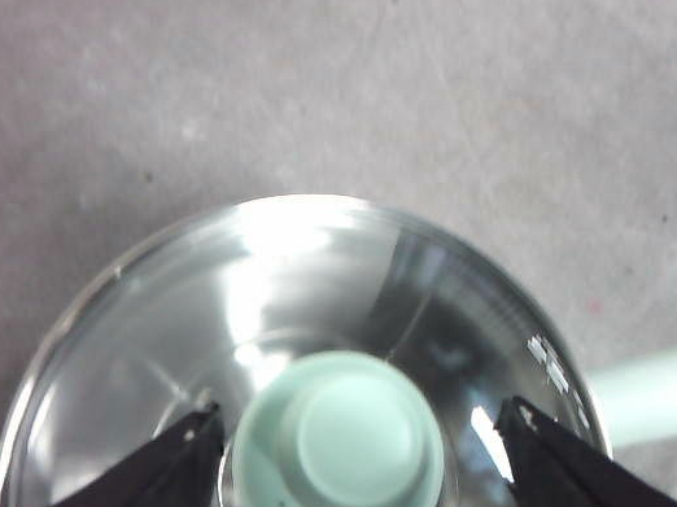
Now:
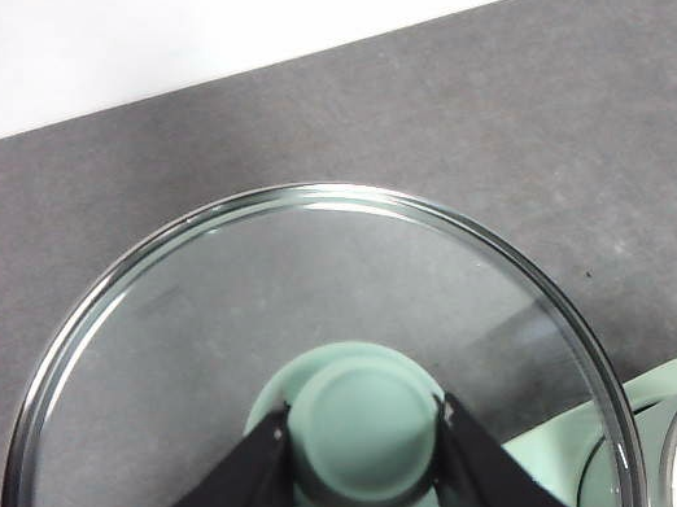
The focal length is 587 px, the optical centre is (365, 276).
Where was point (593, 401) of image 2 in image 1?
moved
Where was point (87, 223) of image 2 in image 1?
out of view
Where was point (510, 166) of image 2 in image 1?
[14, 57]
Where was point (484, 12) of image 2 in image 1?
out of view
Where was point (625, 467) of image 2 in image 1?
moved
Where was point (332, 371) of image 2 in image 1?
moved
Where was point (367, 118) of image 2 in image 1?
out of view
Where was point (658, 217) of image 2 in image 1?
[237, 76]
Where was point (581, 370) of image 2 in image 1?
moved
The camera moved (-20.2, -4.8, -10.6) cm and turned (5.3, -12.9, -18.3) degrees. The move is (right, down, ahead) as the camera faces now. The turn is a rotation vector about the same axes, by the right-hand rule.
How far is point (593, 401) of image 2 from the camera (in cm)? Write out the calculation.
Same point in image 1: it moved, so can't triangulate
Depth by eye ~ 16.2 cm
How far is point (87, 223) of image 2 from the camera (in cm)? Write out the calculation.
Same point in image 1: out of view, so can't triangulate
Depth by eye ~ 43.9 cm
